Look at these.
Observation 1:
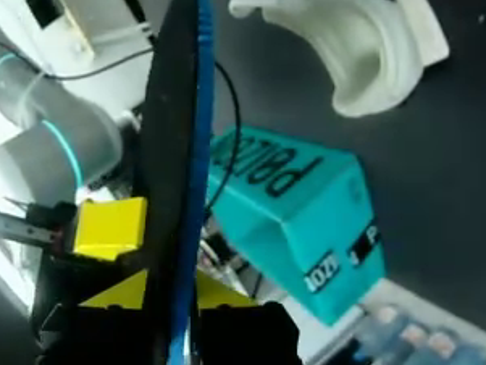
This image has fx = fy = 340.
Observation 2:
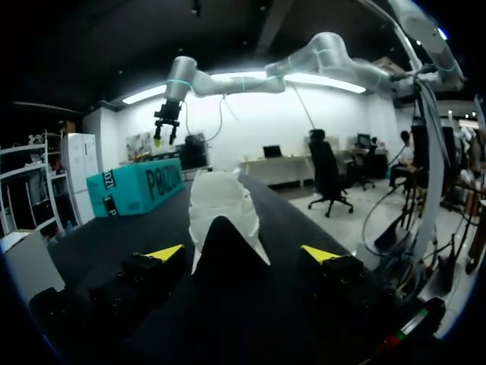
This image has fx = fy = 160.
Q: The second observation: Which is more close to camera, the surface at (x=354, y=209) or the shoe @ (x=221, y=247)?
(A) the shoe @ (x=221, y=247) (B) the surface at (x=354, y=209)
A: A
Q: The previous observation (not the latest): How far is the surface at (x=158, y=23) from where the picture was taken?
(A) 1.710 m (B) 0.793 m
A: B
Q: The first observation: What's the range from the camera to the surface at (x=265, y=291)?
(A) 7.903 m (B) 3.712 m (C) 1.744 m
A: B
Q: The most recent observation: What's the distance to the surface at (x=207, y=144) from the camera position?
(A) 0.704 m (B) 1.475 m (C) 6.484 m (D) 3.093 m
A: D
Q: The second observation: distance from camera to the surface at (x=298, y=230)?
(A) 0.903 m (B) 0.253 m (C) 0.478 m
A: B
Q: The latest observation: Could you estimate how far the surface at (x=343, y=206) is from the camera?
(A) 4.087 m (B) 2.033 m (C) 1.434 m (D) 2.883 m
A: B
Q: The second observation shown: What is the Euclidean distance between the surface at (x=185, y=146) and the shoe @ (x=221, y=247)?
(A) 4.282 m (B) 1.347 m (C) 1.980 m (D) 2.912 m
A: D
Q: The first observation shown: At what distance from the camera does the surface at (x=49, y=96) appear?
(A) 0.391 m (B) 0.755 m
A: A
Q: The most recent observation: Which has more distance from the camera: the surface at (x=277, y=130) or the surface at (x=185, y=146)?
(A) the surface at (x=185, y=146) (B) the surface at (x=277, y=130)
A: B
